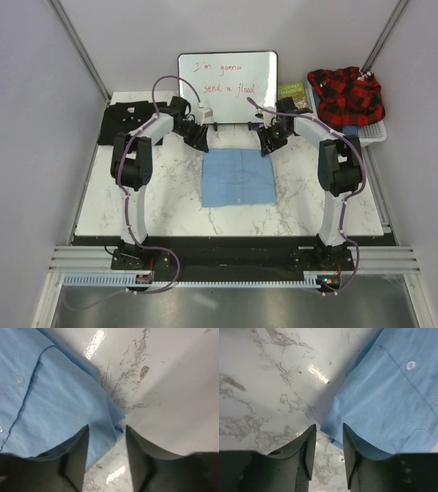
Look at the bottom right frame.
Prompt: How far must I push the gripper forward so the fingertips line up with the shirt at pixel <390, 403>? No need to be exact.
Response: Looks like 4 cm.

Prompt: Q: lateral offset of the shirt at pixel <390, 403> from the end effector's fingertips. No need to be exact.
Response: Looks like 8 cm right.

